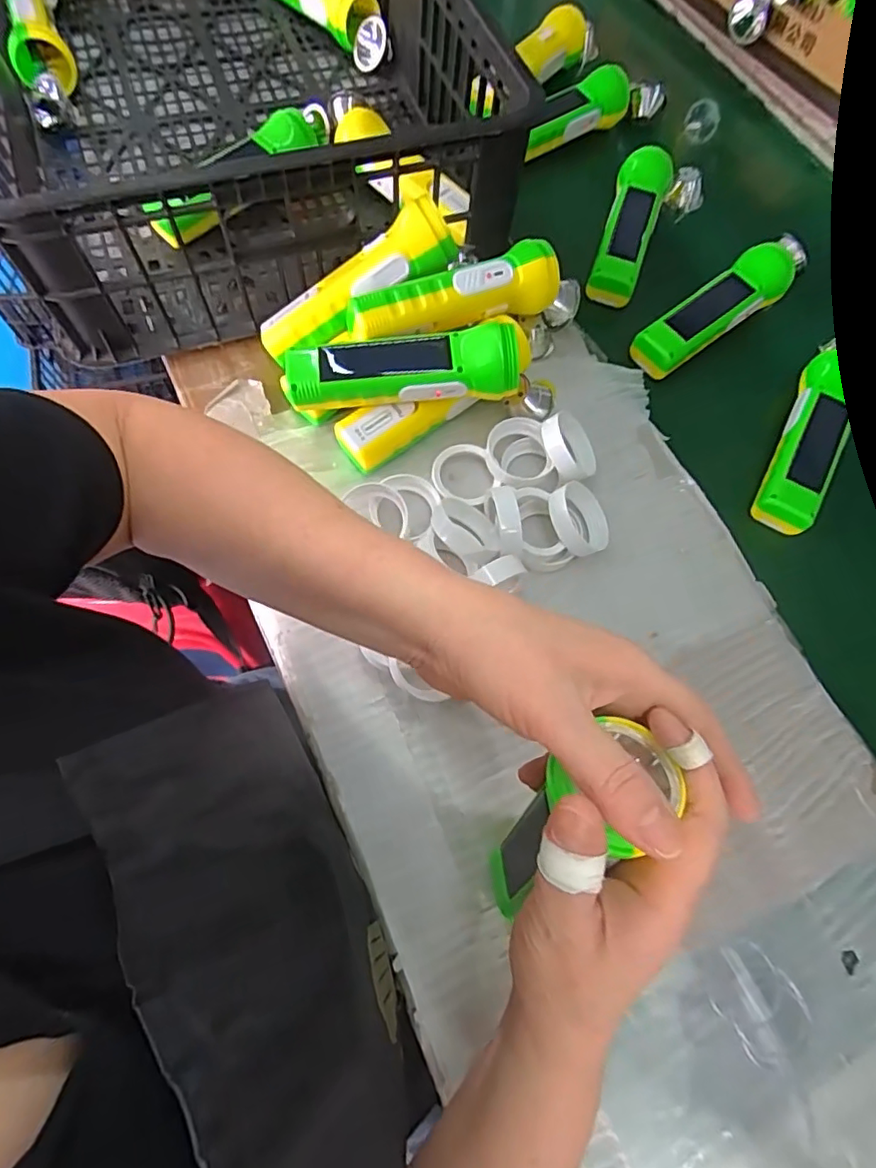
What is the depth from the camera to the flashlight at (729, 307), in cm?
47.7
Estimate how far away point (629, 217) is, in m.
0.48
